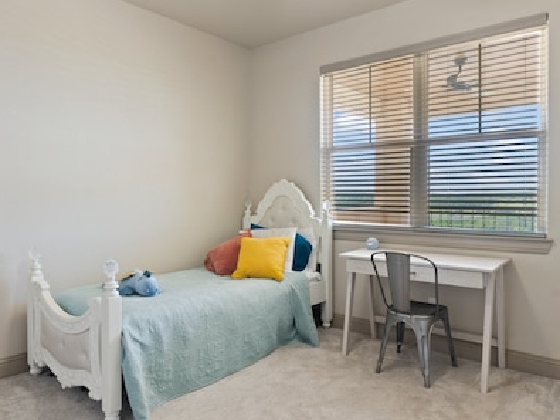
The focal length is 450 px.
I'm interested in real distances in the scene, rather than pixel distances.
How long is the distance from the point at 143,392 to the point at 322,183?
2339 millimetres

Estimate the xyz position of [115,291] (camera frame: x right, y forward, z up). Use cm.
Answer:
(-83, 226, -41)

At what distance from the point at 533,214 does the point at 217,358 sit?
2.23 m

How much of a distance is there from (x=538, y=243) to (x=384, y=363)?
1277 mm

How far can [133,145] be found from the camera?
3580 mm

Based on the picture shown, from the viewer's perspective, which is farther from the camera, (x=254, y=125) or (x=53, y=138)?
(x=254, y=125)

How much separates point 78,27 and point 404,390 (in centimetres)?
327

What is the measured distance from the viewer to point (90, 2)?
10.7ft

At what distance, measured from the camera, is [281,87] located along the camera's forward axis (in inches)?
168

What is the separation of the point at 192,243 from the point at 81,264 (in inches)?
40.2

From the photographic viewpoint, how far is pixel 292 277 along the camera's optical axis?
11.5 ft

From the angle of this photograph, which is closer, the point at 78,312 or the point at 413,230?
the point at 78,312

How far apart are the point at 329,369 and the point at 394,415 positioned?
68 cm

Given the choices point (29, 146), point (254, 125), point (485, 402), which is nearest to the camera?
point (485, 402)

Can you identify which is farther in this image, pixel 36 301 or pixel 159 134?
pixel 159 134

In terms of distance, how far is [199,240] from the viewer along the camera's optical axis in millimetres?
4094

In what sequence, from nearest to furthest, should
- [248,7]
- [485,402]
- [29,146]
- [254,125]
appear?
1. [485,402]
2. [29,146]
3. [248,7]
4. [254,125]

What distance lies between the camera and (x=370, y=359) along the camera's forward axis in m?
3.13

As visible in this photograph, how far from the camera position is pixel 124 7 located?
137 inches

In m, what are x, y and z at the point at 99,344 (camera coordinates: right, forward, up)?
(-0.92, 2.28, -0.69)

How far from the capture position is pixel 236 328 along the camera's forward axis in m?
2.91

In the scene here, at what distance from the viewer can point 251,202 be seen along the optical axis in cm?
450

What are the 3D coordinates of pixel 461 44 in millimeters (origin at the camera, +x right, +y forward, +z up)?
(1293, 3179, 1173)
